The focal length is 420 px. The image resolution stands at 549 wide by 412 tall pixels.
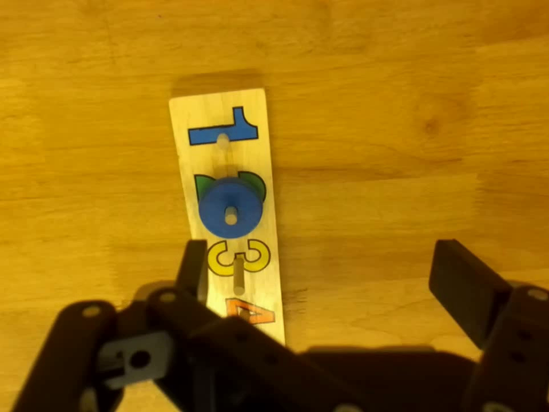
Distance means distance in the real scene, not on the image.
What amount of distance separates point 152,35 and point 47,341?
174 mm

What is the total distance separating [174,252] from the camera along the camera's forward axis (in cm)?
26.9

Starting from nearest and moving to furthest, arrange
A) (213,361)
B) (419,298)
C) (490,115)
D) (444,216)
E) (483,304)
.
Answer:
(213,361) < (483,304) < (490,115) < (444,216) < (419,298)

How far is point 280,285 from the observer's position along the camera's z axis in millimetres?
278

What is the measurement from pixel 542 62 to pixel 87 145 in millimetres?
259

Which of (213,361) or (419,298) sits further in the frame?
(419,298)

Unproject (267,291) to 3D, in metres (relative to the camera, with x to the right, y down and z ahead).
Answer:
(-0.005, 0.057, 0.278)

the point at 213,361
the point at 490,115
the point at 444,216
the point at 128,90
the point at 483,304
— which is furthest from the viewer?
the point at 444,216

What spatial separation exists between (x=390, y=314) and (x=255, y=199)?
0.459 feet

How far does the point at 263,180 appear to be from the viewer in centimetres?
24.7

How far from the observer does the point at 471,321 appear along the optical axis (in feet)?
0.457

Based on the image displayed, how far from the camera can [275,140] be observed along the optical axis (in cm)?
24.5

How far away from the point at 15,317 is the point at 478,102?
32.6 cm

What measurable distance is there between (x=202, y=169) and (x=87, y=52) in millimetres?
87

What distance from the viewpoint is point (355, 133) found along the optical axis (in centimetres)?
24.8

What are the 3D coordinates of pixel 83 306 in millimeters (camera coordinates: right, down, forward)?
(-47, 25, 101)

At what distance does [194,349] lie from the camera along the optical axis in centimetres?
9.2

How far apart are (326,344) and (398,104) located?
175mm

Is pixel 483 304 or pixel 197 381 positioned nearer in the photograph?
pixel 197 381

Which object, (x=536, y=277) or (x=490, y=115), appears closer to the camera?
(x=490, y=115)

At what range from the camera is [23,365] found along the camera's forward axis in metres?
0.295

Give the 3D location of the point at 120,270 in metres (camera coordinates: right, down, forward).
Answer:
(-0.102, 0.043, 0.272)

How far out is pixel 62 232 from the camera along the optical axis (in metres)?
0.257
